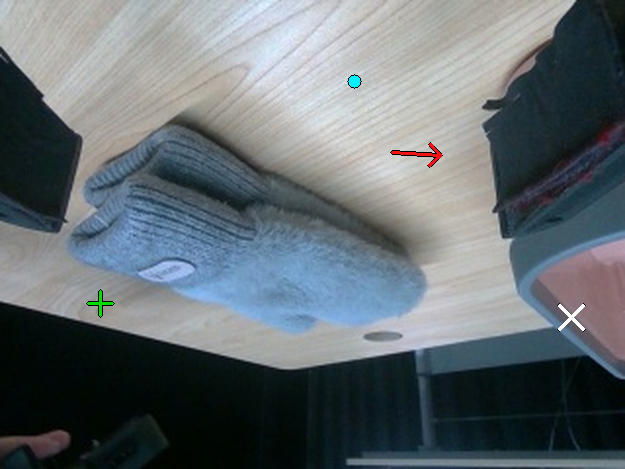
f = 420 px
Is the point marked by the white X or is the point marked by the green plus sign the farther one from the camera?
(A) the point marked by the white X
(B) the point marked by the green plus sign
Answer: (B)
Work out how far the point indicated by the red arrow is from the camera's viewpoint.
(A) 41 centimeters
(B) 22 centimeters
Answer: (B)
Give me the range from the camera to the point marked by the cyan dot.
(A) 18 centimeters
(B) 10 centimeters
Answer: (A)
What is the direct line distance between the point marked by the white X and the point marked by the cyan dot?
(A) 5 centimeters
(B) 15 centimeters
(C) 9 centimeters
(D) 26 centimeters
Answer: (B)
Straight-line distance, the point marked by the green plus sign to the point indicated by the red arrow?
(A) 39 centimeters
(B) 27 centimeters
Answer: (A)
